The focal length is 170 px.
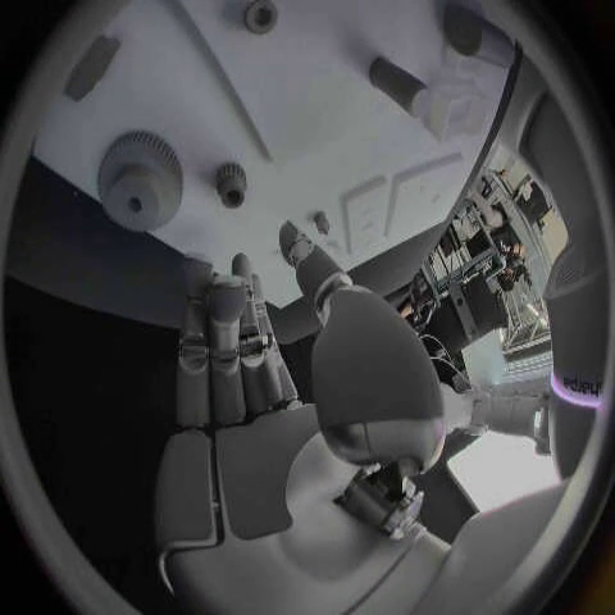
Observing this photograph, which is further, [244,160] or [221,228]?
[221,228]

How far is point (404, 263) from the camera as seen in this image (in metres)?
0.416

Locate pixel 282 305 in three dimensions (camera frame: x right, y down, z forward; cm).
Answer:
(-4.1, -0.3, 35.4)

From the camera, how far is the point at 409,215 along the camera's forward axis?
0.219 metres

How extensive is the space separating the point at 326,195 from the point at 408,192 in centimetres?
11.0

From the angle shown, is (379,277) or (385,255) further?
(379,277)

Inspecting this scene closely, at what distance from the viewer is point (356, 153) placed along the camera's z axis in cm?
11.5

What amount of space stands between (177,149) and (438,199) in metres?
0.318

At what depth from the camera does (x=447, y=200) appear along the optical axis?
207 mm

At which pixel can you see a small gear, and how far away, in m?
(232, 183), 0.096 m

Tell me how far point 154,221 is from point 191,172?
0.036 m

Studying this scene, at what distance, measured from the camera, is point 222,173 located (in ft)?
0.316

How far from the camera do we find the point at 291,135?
87 millimetres

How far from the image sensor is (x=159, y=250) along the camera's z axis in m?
0.129

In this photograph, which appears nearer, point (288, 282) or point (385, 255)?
point (288, 282)

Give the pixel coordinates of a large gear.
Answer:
(142,180)

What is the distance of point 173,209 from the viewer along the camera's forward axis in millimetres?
91

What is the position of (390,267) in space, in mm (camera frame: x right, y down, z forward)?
(221, -81, 400)

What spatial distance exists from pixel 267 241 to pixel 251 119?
0.109 m
